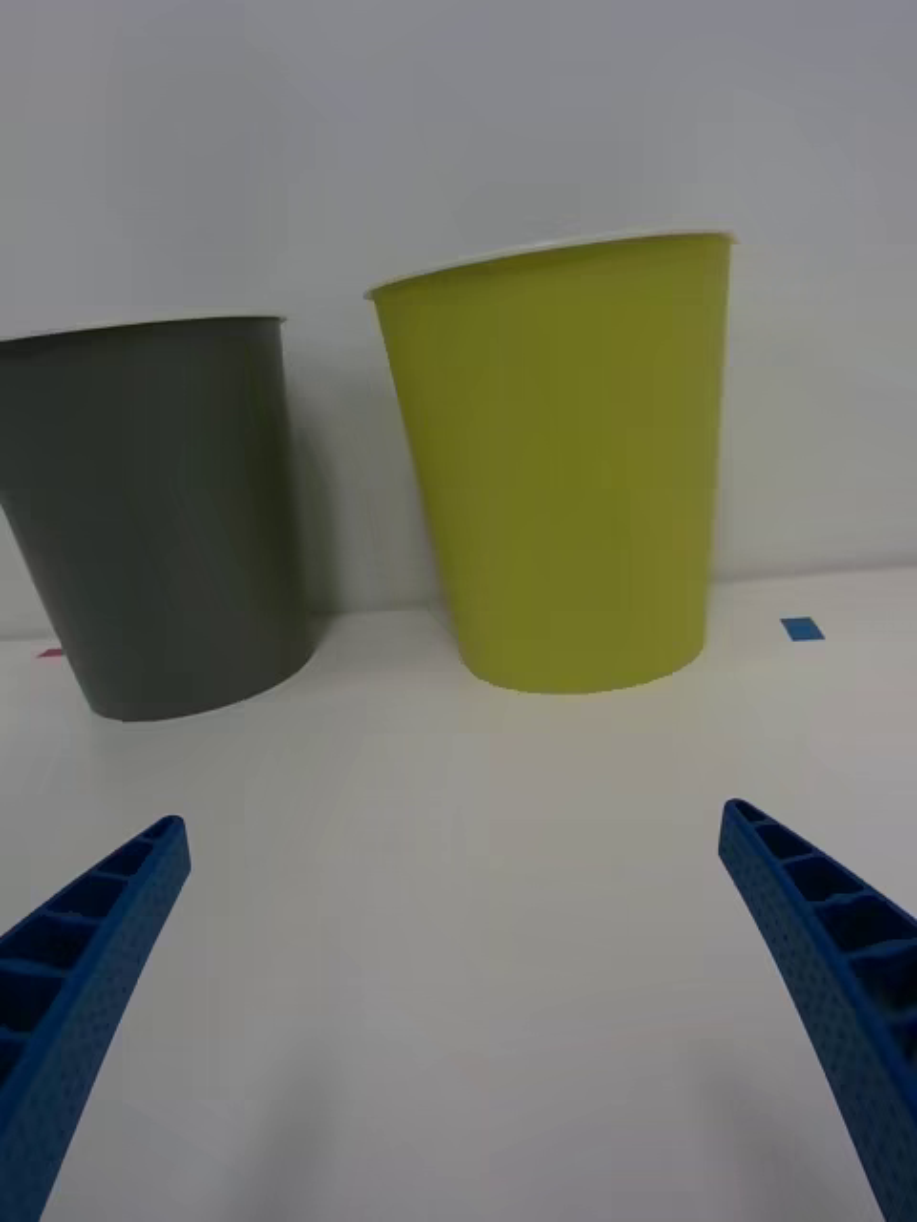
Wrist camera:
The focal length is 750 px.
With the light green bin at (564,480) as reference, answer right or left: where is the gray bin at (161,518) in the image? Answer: Left
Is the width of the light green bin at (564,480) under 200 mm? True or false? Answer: True
